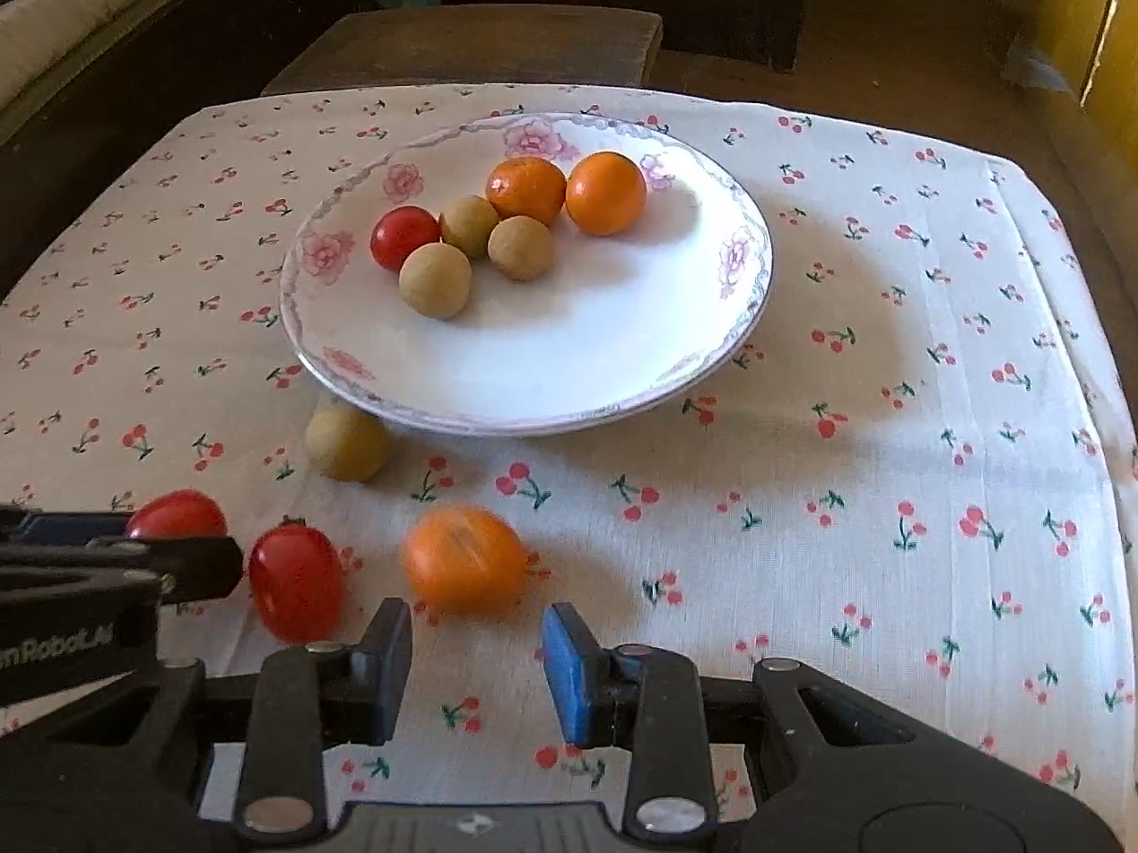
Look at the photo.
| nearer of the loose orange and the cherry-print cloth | the loose orange |
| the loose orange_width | 3.6 cm |
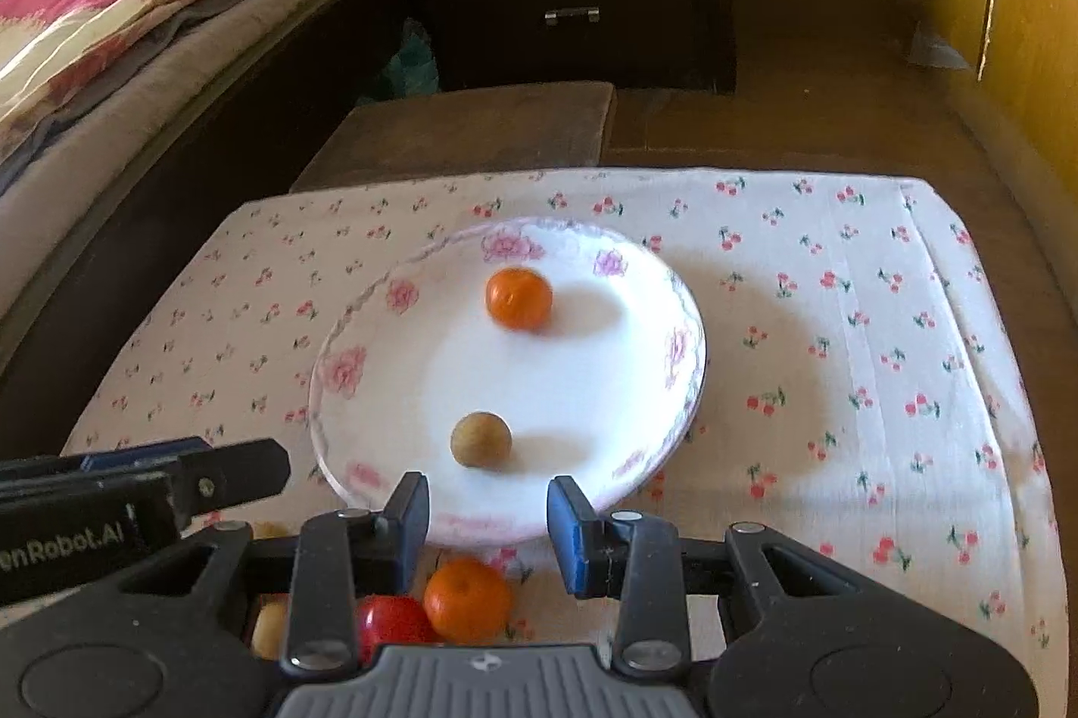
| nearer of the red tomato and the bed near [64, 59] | the red tomato |
